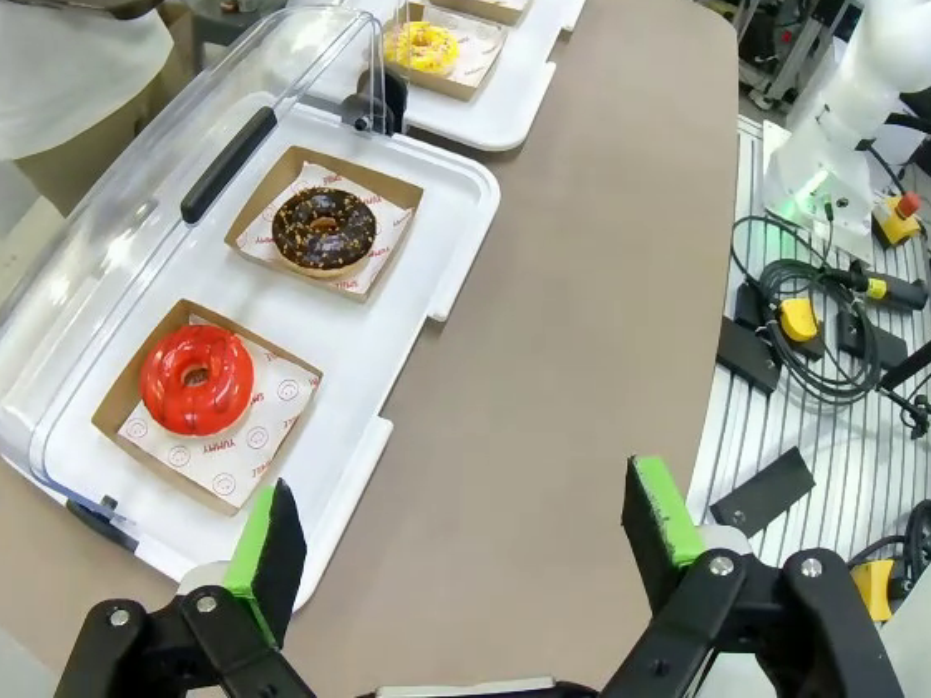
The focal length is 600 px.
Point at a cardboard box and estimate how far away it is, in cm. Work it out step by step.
Position in the image: (397, 191)
Opposite edges: (254, 192), (399, 248)
Apparent size = √((399 - 254)² + (248 - 192)²) = 155 px
True size ≈ 14.7 cm
Distance from the camera = focal length · true size / apparent size = 600 · 14.7 / 155 = 56.9 cm
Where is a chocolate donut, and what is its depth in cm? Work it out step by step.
Position in the image: (322, 226)
Opposite edges: (272, 232), (375, 232)
Apparent size = 375 - 272 = 103 px
True size ≈ 9.1 cm
Distance from the camera = focal length · true size / apparent size = 600 · 9.1 / 103 = 53.0 cm
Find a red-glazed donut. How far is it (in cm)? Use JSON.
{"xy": [198, 375], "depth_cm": 46.0}
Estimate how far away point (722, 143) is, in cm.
67.4
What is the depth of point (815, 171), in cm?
76.1
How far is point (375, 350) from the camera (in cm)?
50.0
